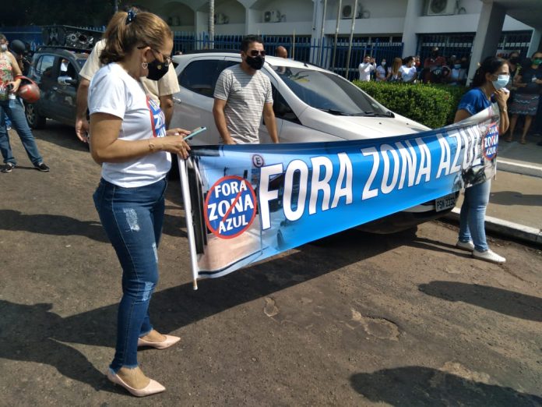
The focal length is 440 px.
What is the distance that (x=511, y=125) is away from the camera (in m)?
10.4

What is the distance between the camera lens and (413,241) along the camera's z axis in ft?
16.0

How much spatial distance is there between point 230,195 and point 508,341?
2.28 meters

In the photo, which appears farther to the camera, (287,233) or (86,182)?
(86,182)

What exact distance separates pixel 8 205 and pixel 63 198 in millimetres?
593

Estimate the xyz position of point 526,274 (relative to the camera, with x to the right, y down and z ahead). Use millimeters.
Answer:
(2506, 693, 4277)

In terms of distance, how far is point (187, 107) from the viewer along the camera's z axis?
19.2 feet

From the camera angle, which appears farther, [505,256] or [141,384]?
[505,256]

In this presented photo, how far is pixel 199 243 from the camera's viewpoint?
246cm

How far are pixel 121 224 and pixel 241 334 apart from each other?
129 centimetres

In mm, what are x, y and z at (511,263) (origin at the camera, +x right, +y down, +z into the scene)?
(2484, 624, 4500)

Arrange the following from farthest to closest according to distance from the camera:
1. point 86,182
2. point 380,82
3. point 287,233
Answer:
point 380,82
point 86,182
point 287,233

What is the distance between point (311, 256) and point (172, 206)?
80.2 inches

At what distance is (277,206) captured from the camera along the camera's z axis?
2.86 meters

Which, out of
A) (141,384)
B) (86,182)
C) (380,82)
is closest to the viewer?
(141,384)

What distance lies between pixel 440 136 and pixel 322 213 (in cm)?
171

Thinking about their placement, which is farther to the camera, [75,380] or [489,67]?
[489,67]

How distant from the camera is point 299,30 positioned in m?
20.0

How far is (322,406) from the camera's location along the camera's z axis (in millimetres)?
2404

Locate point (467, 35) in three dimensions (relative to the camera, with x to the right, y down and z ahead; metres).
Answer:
(6.96, -5.94, 15.41)

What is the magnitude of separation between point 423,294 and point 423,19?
15071 millimetres

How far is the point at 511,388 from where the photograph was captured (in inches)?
104

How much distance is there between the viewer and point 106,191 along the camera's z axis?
215 cm
